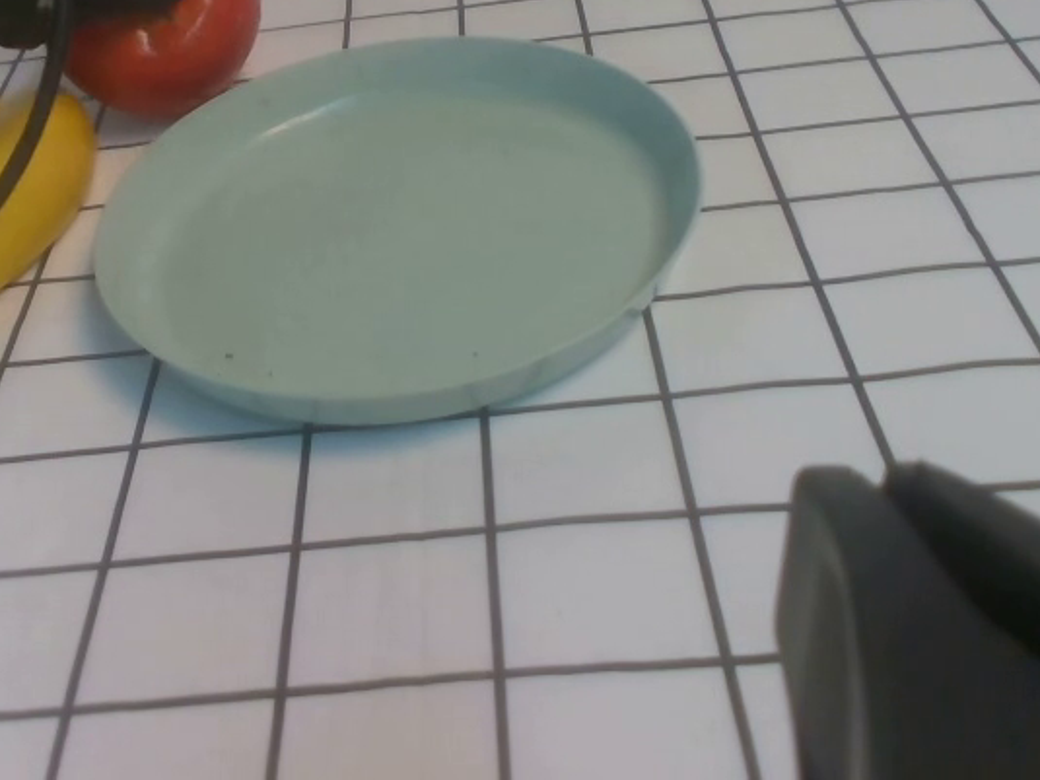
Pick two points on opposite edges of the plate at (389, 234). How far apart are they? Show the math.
True span: about 19.1 cm
Edge pixels: (100, 285), (699, 179)
Span in pixels = sqrt((699 - 100)^2 + (285 - 179)^2) = 608 px
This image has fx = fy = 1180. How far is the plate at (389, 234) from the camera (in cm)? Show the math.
Distance = focal length * true span / span in pixels = 1180 * 19.1 / 608 = 37.1 cm
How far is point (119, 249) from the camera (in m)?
0.385
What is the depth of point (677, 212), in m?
0.373
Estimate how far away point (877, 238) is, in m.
0.368
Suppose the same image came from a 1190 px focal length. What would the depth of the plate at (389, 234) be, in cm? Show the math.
Distance = focal length * true span / span in pixels = 1190 * 19.1 / 608 = 37.4 cm
